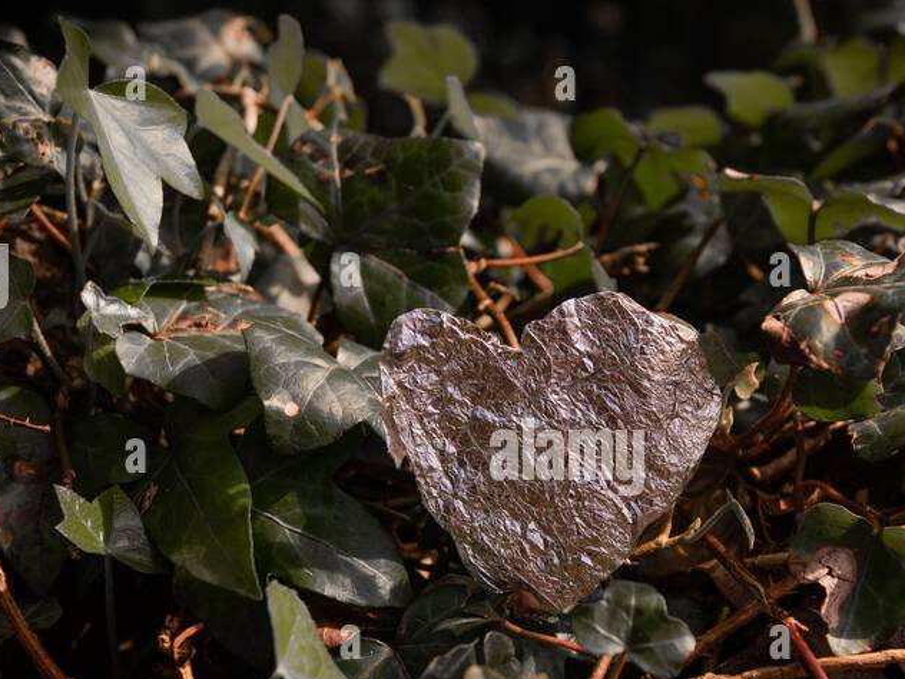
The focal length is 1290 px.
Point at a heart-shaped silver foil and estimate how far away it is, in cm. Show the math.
Location: (547, 437)
Edges: (387, 444), (715, 426)
Size in the image = sqrt((715 - 387)^2 + (444 - 426)^2) = 328 px
Real size ≈ 7.3 cm
Distance = focal length * real size / size in the image = 1290 * 7.3 / 328 = 28.7 cm
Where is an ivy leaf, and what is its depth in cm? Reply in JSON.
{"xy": [867, 298], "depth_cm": 29.5}
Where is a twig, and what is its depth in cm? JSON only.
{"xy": [26, 633], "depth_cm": 29.3}
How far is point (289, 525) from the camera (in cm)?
29.7
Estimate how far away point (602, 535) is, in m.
0.28
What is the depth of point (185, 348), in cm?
29.9
